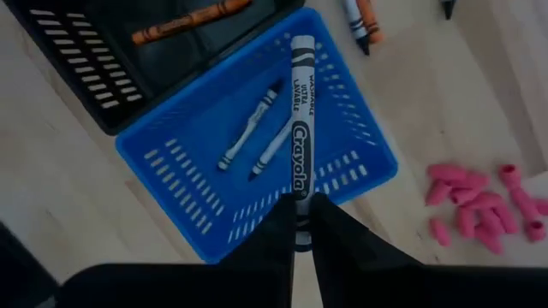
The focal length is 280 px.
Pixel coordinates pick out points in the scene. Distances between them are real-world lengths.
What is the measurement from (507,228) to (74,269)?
1.355ft

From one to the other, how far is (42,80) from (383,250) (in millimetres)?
292

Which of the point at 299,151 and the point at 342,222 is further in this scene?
the point at 299,151

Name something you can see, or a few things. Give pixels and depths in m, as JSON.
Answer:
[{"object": "blue slotted plastic basket", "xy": [199, 230], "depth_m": 0.205}, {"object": "orange crayon", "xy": [190, 20], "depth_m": 0.200}, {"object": "silvery grey paper-wrapped crayon", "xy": [300, 120], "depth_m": 0.096}]

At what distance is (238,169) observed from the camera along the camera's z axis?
236 mm

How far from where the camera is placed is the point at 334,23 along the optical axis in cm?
19.8

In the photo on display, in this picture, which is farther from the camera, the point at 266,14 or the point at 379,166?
the point at 266,14

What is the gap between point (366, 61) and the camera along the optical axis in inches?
8.03

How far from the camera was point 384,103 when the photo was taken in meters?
0.212

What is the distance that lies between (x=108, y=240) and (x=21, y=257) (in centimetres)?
9.9

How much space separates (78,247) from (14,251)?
66mm

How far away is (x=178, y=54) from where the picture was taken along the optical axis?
0.214 meters

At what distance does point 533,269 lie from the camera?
0.117 ft

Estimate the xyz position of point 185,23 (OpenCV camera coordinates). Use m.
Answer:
(-0.066, -0.096, 0.201)

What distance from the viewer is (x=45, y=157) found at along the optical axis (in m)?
0.256

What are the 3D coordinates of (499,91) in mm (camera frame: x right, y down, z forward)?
(163, -47, 201)

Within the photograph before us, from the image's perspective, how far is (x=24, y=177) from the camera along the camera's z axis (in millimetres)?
265

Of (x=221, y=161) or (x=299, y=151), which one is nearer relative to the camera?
(x=299, y=151)
